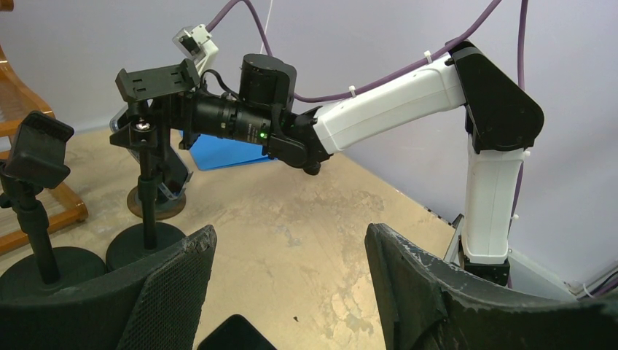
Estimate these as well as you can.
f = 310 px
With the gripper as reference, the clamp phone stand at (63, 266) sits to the left.
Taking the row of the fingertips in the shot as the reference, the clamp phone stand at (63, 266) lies below it.
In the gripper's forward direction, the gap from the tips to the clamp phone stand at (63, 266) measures 0.10 meters.
